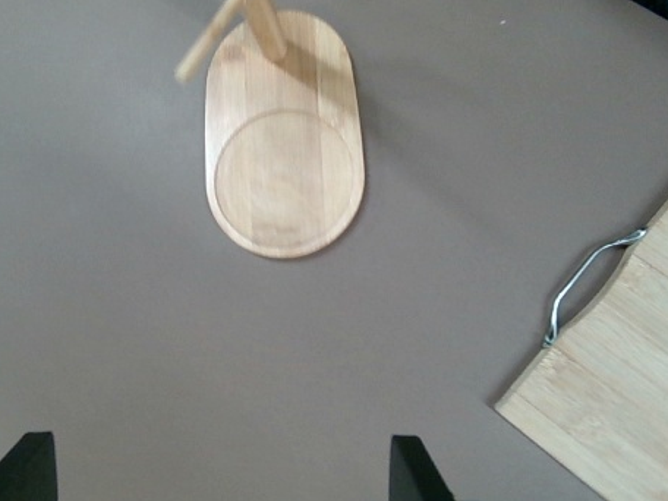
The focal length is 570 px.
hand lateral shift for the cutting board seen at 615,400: Right 0.272 m.
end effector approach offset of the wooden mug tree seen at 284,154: 0.337 m.
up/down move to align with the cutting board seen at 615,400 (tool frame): Down 0.068 m.
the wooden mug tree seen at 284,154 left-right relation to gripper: Right.
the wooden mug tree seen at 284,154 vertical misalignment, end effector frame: Up 0.118 m.
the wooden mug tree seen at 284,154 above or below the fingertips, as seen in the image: Above.
